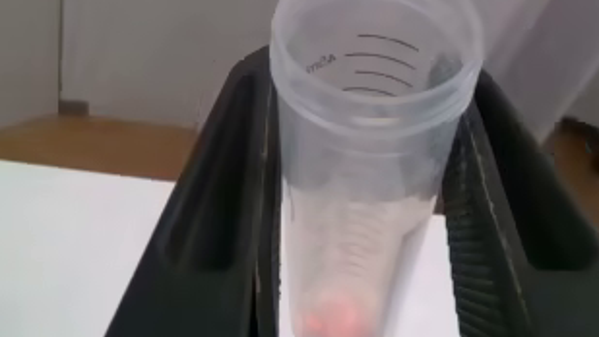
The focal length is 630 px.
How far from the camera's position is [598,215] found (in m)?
1.55

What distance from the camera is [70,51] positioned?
1227 millimetres

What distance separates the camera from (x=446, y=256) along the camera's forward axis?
0.43 meters

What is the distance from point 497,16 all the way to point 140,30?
667mm

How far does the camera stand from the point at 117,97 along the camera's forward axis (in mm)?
1327

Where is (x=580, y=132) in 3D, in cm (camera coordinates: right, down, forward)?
(78.4, -10.2, 174.6)

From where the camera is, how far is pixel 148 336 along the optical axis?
76mm

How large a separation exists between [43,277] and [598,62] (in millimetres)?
1036

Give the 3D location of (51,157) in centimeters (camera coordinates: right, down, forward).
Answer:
(-50.1, -2.3, 126.5)

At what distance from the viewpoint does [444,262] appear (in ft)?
1.40

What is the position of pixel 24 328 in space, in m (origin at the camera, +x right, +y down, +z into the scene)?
(-0.145, 0.083, 0.339)

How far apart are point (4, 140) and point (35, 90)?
4.66 inches

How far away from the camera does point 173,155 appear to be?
1344mm

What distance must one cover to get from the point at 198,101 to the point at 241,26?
0.23 meters

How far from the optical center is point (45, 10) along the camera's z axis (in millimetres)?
1116

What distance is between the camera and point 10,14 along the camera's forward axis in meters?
1.07
